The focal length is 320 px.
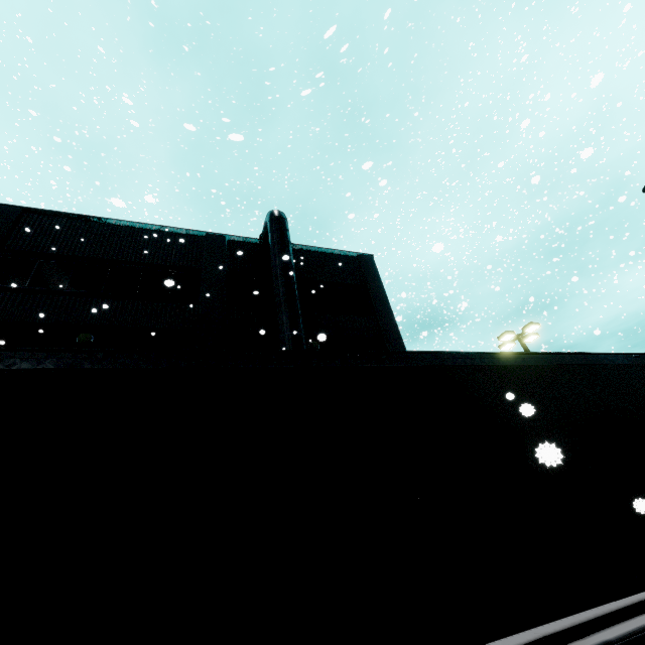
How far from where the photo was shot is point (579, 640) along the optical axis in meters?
5.58

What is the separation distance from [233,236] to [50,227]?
723 centimetres

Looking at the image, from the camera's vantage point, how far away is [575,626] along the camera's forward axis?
573 cm

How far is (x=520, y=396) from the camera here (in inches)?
176

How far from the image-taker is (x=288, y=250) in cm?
1389

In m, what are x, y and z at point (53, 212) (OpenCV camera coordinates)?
(-11.18, -4.59, 13.42)

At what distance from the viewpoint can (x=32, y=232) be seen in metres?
12.8

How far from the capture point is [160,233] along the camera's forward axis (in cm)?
1480

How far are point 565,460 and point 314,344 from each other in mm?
9984

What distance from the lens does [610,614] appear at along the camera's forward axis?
6.03 m

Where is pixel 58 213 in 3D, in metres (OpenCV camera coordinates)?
(-11.03, -4.57, 13.49)

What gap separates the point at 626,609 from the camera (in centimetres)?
617

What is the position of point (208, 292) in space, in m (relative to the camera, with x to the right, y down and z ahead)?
(-4.72, -1.23, 13.31)

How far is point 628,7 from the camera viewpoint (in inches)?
276
